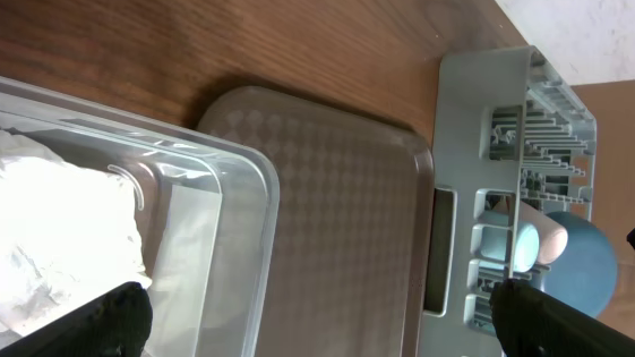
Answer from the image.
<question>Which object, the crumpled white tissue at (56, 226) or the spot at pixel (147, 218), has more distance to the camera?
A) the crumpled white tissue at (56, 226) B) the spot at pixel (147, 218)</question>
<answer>B) the spot at pixel (147, 218)</answer>
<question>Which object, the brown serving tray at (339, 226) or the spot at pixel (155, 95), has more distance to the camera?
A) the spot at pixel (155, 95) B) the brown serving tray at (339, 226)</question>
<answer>B) the brown serving tray at (339, 226)</answer>
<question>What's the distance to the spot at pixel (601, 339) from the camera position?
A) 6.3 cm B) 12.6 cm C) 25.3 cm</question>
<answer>A) 6.3 cm</answer>
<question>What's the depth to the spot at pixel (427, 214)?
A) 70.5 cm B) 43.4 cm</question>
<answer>B) 43.4 cm</answer>
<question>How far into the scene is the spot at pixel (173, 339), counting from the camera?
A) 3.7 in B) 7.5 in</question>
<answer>B) 7.5 in</answer>
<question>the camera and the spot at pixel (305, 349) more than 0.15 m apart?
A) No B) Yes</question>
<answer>B) Yes</answer>
